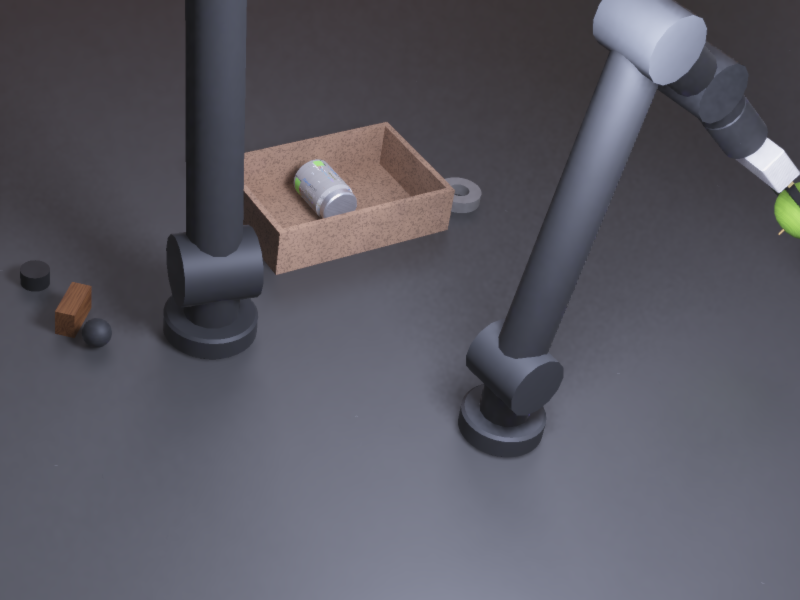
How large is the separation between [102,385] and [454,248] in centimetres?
60.8

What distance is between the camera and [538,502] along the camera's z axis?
1.947m

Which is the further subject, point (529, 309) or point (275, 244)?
point (275, 244)

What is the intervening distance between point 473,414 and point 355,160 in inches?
23.91

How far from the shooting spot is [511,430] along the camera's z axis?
1.993 m

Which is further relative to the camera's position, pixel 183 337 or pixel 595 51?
pixel 595 51

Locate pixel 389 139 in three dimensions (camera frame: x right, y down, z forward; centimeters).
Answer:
(-1.7, -25.4, 244.5)

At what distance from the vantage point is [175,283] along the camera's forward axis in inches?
80.41

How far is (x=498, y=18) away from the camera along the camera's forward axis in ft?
9.630

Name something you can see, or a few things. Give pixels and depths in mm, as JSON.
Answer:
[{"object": "block", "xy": [73, 310], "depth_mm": 2056}, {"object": "cap", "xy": [35, 275], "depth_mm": 2126}]

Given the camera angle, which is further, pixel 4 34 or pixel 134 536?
pixel 4 34

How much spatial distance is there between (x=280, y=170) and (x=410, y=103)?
1.195 ft

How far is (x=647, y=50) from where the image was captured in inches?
66.30

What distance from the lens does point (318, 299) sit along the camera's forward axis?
7.233ft

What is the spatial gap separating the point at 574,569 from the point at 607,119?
1.783 feet

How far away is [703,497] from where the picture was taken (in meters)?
1.993

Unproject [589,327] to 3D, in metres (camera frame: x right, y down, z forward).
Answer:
(0.275, 0.040, 2.237)

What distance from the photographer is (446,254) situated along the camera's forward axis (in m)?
2.329
